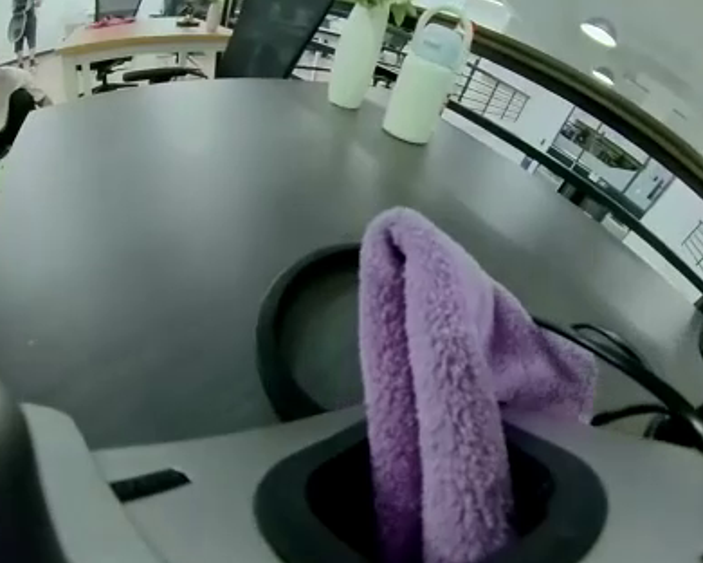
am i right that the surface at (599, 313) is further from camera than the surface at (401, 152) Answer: no
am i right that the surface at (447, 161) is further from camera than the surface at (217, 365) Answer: yes
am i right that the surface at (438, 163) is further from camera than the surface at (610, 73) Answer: no
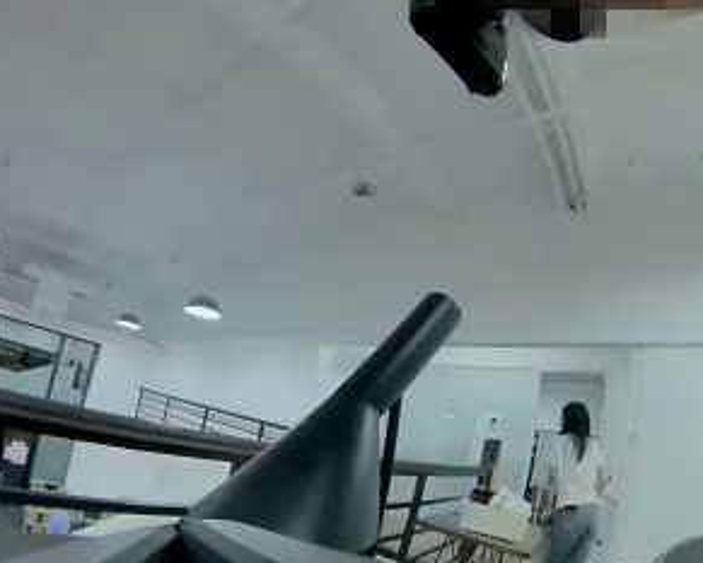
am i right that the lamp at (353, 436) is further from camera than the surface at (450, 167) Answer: no
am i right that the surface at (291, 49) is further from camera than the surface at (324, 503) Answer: yes
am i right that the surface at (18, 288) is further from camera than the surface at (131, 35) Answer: yes
